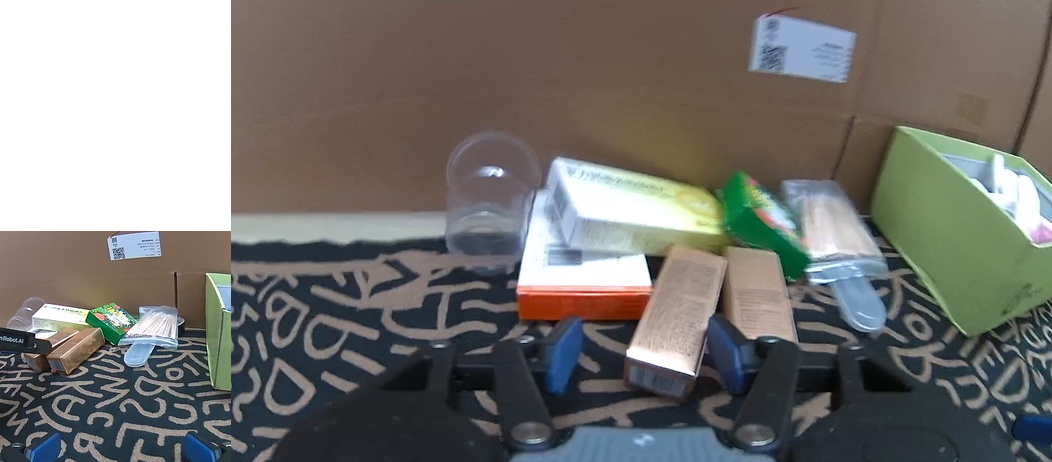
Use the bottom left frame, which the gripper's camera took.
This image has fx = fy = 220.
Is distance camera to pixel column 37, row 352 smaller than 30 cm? Yes
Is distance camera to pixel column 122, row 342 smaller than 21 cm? No
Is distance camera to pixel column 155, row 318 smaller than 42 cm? Yes
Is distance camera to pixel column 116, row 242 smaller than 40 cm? Yes
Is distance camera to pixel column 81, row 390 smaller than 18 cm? No
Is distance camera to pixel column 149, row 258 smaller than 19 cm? No
